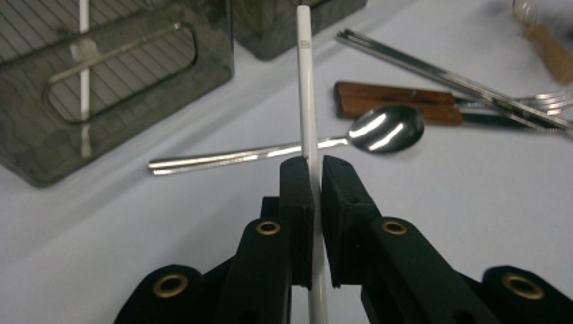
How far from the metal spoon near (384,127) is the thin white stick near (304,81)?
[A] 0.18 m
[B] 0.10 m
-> B
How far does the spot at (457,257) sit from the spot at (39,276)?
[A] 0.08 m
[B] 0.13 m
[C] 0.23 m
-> C
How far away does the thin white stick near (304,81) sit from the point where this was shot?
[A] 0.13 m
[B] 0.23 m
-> A
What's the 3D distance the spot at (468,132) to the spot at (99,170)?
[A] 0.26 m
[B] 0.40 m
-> A
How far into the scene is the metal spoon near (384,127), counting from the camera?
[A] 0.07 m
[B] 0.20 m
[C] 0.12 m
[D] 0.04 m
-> B
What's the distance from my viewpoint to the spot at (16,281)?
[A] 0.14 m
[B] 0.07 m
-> A
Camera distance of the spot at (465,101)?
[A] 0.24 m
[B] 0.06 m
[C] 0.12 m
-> A
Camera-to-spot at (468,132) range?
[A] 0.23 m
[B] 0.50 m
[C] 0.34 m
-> A
